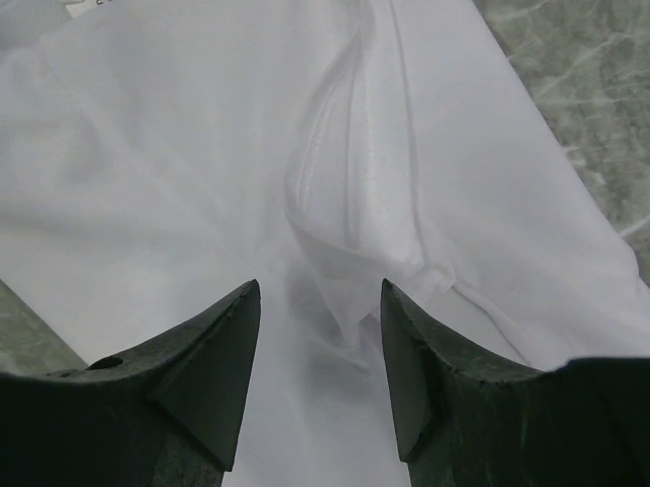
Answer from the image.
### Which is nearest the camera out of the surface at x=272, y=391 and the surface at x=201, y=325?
surface at x=201, y=325

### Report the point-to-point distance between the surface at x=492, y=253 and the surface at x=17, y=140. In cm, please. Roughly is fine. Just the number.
23

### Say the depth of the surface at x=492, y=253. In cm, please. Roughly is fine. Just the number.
20

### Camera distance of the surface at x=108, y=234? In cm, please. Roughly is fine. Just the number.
18

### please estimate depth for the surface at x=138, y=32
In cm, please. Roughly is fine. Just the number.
17

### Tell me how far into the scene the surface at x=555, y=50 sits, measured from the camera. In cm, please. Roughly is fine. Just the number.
19

